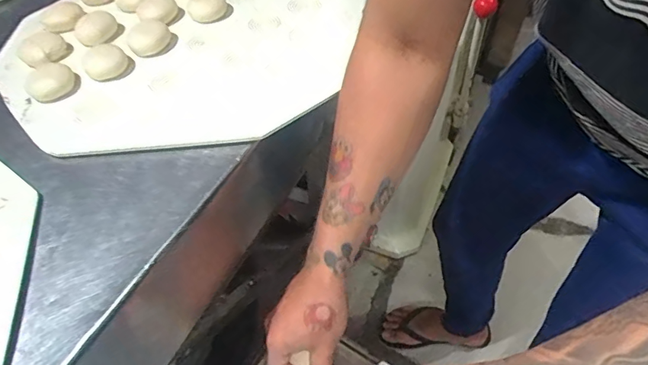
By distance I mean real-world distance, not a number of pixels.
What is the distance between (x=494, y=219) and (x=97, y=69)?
1.909 ft

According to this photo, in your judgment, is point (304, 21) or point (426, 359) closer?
point (304, 21)

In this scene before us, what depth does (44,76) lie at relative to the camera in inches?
17.93

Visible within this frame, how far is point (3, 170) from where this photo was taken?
0.399 m

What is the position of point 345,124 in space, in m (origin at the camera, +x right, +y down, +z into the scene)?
(0.020, -0.055, 0.413)

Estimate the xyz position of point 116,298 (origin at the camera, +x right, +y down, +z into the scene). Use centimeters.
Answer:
(-15.3, 8.5, 32.2)

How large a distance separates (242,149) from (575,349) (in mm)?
318

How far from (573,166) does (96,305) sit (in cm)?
50.9

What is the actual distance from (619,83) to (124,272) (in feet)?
1.218

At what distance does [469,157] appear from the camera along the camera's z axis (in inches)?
25.87

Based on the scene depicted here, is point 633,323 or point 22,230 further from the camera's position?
point 22,230

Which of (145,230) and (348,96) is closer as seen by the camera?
(145,230)

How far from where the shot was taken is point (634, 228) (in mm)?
501

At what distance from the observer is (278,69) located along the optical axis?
23.18 inches

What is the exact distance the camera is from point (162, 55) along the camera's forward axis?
50.7 centimetres

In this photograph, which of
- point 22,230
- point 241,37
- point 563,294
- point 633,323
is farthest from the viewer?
point 563,294

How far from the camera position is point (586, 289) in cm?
58.0

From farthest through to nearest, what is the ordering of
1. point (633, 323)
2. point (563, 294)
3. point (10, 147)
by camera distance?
point (563, 294), point (10, 147), point (633, 323)

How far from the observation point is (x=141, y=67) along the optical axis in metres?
0.495

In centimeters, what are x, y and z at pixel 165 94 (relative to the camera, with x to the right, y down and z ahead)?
(-18.4, -10.2, 50.8)

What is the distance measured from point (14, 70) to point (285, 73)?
1.027ft

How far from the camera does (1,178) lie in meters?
0.392

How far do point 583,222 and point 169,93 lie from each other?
3.954 ft
